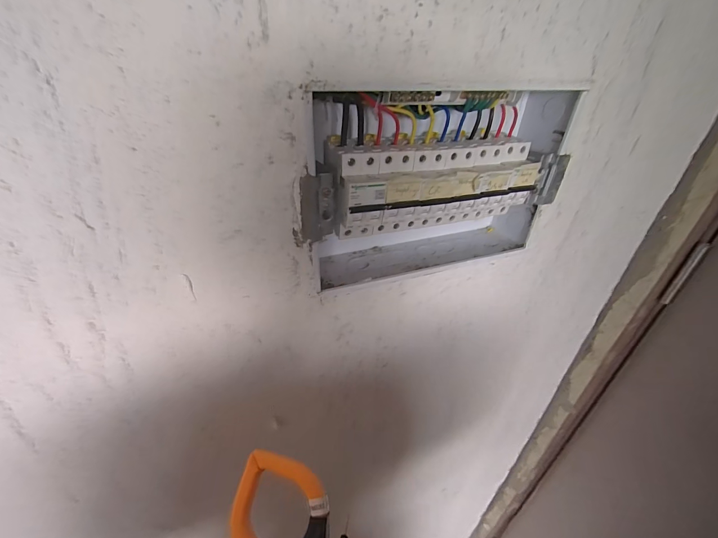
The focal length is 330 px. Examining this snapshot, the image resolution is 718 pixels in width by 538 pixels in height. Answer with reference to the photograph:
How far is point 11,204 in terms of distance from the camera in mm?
201

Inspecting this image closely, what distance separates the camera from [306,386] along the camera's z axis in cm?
40.5

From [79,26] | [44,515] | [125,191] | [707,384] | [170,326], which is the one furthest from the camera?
[707,384]

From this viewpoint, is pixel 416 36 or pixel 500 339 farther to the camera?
pixel 500 339

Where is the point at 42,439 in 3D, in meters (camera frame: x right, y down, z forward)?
(-0.282, 0.152, 0.294)

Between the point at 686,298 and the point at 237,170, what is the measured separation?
0.712 metres

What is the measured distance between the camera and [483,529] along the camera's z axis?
108.4 cm

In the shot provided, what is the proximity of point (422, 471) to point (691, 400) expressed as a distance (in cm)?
48.8

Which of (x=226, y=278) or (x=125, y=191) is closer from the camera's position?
(x=125, y=191)

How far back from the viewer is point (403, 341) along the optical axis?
0.429 m

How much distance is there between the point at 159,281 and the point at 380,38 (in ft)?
0.812

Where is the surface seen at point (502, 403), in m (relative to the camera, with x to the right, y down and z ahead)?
(0.294, 0.277, 0.678)

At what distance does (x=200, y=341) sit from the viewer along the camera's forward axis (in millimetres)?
303

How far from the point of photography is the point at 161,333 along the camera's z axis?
288 mm

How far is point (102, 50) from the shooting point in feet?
0.592

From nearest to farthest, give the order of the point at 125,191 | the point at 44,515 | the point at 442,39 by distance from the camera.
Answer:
the point at 125,191, the point at 442,39, the point at 44,515

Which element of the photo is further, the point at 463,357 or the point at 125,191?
the point at 463,357

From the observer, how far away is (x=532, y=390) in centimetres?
70.8

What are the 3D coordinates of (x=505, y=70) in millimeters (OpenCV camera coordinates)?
(125, -170, 282)

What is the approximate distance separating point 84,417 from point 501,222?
518mm

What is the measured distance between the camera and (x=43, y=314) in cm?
24.1

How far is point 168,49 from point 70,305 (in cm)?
19.4

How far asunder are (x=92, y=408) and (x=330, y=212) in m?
0.279
